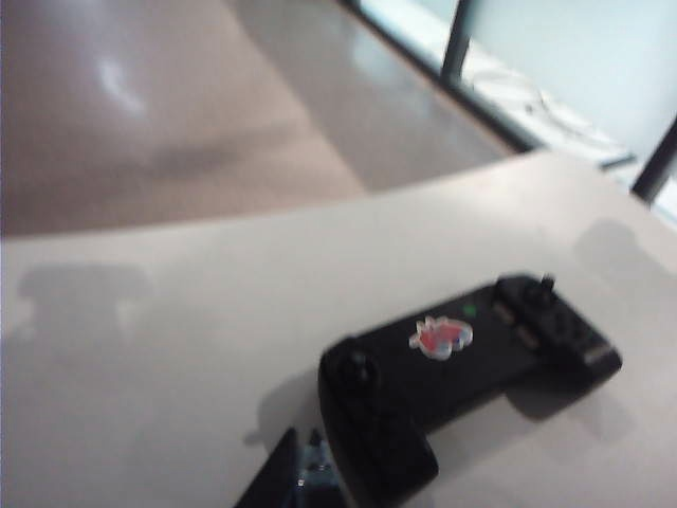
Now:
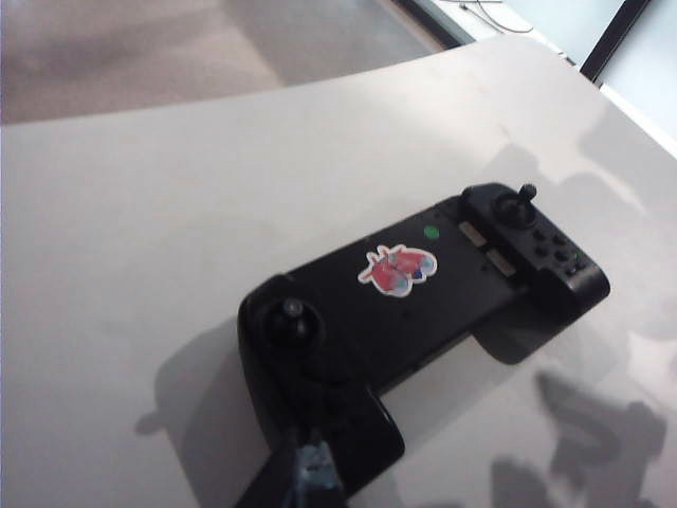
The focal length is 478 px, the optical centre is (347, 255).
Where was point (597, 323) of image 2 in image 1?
[615, 391]
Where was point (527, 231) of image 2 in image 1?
[549, 313]
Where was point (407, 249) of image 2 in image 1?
[449, 321]
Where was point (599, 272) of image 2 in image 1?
[611, 349]
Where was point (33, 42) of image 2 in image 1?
[155, 149]
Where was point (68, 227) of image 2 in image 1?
[204, 297]
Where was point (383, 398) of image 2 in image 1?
[428, 435]
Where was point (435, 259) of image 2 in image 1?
[471, 332]
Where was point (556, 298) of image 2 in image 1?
[573, 369]
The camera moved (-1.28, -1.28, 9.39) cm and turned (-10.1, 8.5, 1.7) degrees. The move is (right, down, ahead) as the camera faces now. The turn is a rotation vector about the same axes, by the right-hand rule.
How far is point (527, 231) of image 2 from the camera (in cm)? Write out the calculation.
Match in image 1: (549, 313)
Lens distortion: small
With the camera's turn undone = (549, 313) rotated by (10.1, -8.5, -1.7) degrees = (469, 223)
Parallax in x = 469 − 527 = -58 px
Pixels from centre = 469 − 347 = 122 px
Depth = (focal length × move right − pixels from centre × move ahead) / parallax = (478 × (-1.28) − 122 × 9.39) / (-58) = (-611.84 − 1145.58) / (-58) = -1757.42 / (-58) = 30.3 cm
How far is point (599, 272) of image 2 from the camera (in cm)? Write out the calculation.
Match in image 1: (611, 349)
Lens distortion: small
With the camera's turn undone = (611, 349) rotated by (10.1, -8.5, -1.7) degrees = (523, 254)
Parallax in x = 523 − 599 = -76 px
Pixels from centre = 523 − 347 = 176 px
Depth = (focal length × move right − pixels from centre × move ahead) / parallax = (478 × (-1.28) − 176 × 9.39) / (-76) = (-611.84 − 1652.64) / (-76) = -2264.48 / (-76) = 29.8 cm
